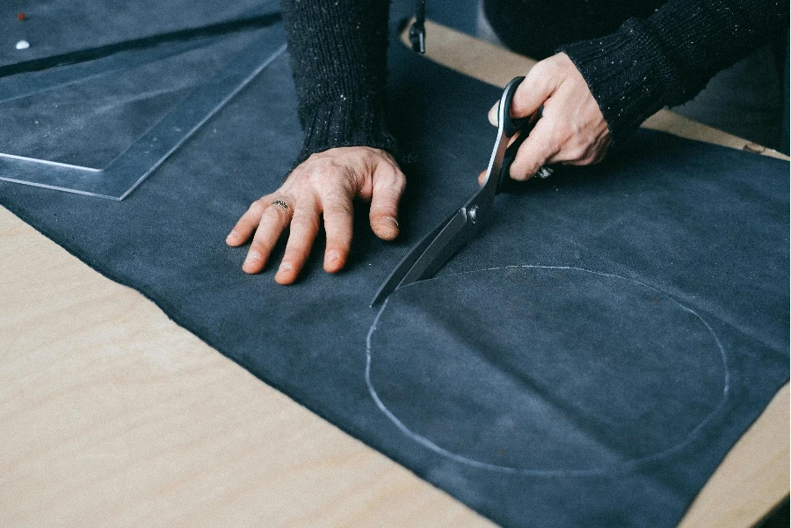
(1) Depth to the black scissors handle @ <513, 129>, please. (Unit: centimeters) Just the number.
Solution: 93.0
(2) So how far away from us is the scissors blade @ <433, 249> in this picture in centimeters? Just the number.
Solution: 83.5
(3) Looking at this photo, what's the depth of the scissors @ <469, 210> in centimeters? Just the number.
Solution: 86.8
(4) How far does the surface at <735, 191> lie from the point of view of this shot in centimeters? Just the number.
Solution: 95.3
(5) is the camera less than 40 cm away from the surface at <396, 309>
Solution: no
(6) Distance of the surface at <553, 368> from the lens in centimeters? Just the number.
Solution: 76.4
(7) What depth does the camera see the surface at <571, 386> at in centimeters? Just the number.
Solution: 75.2
